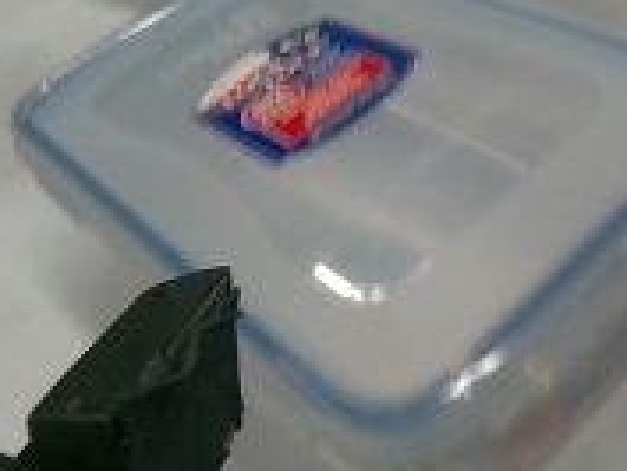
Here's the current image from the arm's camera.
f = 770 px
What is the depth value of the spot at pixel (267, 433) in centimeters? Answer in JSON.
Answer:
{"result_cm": 23.1}
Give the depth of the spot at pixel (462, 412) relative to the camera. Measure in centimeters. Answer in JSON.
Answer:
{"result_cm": 13.7}
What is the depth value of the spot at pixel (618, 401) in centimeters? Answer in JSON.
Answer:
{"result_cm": 19.9}
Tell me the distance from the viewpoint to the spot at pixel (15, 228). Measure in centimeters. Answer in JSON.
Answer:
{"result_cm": 34.2}
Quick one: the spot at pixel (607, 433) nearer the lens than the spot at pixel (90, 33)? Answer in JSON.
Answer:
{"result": true}
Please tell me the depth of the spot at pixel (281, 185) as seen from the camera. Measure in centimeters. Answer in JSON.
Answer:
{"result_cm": 19.0}
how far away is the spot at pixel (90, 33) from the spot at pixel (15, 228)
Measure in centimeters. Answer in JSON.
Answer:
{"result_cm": 15.0}
